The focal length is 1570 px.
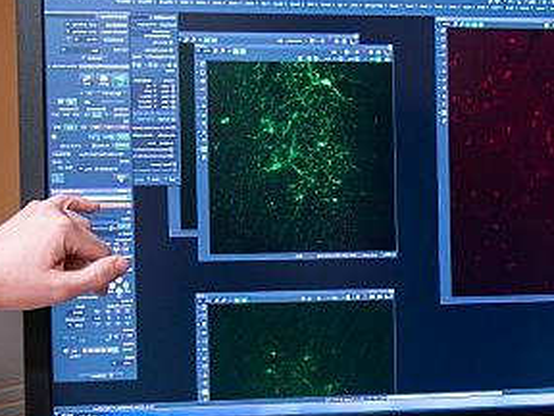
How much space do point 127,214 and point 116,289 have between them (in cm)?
7

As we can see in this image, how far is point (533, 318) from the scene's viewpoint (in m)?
1.54

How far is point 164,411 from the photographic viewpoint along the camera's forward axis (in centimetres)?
147

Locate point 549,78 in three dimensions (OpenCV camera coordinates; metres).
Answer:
(0.26, -0.13, 1.53)

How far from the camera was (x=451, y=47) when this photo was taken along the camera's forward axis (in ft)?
4.89

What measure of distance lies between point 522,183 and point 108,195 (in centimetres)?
40

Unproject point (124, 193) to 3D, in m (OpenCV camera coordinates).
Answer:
(-0.14, -0.01, 1.44)

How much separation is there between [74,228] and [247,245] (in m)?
0.16

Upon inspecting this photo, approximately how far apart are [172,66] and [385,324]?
32 centimetres

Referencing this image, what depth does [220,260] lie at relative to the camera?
1.46m

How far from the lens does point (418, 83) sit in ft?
4.88

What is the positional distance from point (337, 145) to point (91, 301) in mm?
271

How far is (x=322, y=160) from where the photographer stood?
1.47 meters

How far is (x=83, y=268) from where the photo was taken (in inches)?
55.7

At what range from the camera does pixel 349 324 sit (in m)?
1.49

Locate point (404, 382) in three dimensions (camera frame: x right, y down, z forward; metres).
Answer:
(0.12, 0.17, 1.52)

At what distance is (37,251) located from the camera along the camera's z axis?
138 cm
